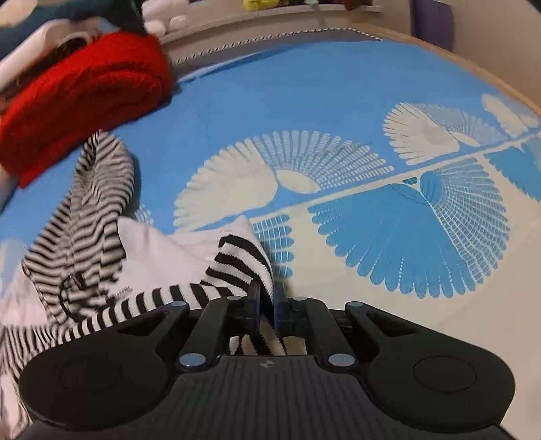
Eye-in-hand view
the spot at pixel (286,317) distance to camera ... 9.7cm
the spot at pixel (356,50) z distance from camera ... 58.5cm
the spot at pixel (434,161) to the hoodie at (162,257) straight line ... 34.1cm
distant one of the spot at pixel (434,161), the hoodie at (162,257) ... the spot at pixel (434,161)
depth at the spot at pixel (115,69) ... 40.3cm
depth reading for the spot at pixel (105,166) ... 32.5cm
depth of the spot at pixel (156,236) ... 24.2cm
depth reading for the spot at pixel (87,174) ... 36.5cm
